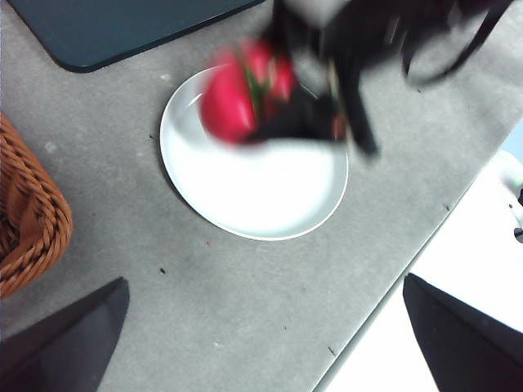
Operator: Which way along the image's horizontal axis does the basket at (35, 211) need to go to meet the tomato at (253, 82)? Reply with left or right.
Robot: Right
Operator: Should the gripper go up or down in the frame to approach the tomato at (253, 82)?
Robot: Up
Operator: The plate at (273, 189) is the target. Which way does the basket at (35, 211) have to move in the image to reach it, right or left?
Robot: Right
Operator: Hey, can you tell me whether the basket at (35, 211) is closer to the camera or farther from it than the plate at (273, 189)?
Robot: Closer
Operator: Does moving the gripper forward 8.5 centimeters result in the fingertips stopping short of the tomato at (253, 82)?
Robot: Yes
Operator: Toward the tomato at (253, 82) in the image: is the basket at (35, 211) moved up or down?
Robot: Up
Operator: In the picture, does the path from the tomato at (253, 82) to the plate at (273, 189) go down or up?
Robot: Down
